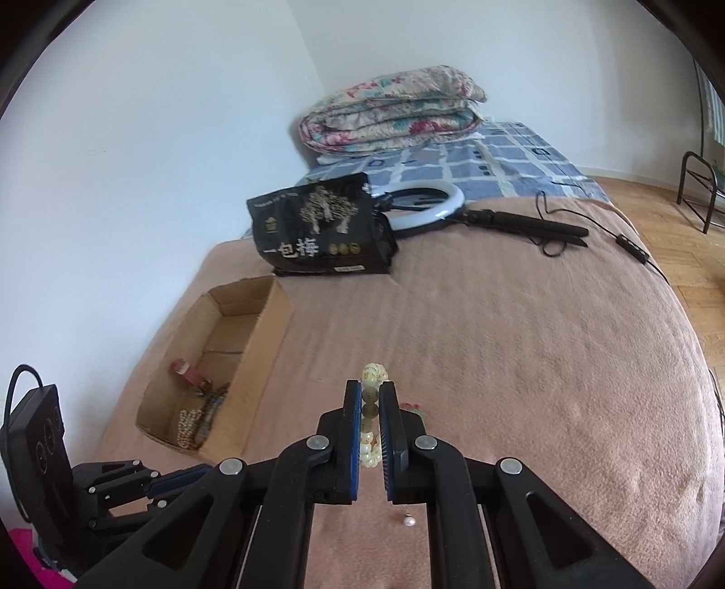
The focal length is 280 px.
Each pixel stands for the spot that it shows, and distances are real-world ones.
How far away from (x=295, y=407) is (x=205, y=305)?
259 mm

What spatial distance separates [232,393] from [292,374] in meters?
0.085

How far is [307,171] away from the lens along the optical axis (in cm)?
110.3

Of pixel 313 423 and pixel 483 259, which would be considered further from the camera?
pixel 483 259

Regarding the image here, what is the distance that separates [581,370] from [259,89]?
1.229m

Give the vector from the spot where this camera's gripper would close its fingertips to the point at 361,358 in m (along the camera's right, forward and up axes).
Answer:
(-0.004, 0.183, -0.013)

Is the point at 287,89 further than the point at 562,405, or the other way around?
the point at 287,89

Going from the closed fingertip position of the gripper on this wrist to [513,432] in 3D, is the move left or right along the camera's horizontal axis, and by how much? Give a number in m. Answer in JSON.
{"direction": "right", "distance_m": 0.130}

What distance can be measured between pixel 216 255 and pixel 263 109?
25.07 inches

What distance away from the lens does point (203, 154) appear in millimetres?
602

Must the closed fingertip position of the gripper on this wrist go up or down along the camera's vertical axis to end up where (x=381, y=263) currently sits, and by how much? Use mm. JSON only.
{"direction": "up", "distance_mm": 109}

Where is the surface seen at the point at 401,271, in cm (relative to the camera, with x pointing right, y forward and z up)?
(5.4, 40.1, 6.3)

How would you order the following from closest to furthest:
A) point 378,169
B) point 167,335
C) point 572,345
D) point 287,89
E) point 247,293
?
1. point 572,345
2. point 247,293
3. point 167,335
4. point 378,169
5. point 287,89

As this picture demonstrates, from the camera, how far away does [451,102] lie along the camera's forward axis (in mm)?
755

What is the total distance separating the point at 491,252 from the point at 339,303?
236 millimetres

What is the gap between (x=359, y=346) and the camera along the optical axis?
0.325 meters

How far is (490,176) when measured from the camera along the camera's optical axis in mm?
591

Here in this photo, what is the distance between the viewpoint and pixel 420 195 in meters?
0.574

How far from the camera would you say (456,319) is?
310mm

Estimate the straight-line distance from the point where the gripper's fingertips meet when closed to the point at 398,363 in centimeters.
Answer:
16.9

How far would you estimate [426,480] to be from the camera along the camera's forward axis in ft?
0.209

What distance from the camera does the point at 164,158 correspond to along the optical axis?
0.489 metres

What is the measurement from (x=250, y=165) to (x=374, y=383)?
0.930 meters

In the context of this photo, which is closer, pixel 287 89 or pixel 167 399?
pixel 167 399

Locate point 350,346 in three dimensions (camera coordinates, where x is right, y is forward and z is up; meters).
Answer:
(-0.015, 0.330, -0.037)

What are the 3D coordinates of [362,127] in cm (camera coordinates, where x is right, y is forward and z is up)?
(-0.4, 91.5, 73.3)

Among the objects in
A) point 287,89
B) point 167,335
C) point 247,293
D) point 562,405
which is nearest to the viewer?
point 562,405
